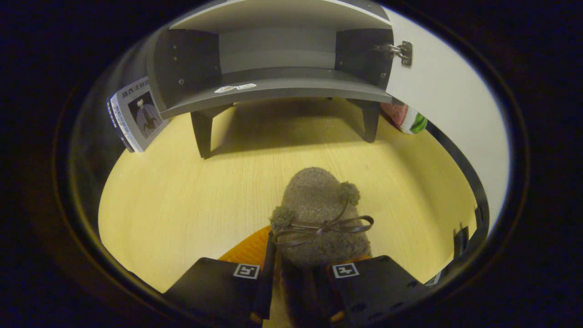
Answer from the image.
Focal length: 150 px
Prompt: For this image, is the camera closer to the surface at (381,258) or not, when compared with the surface at (338,248)? Return JSON.
Response: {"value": true}

Prompt: For this image, is the camera closer to the surface at (270,63) or not, when compared with the surface at (204,252)? Return JSON.
Response: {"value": false}

Prompt: For this image, is the camera closer to the surface at (403,209) or not, when compared with the surface at (294,244)? Return JSON.
Response: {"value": false}

Prompt: Range to the surface at (198,238) in cm? Return JSON.
Response: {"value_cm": 13.8}

Prompt: Next, the distance between the surface at (381,258) and the surface at (294,244). Use cm. Return JSON.
Response: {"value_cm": 6.1}

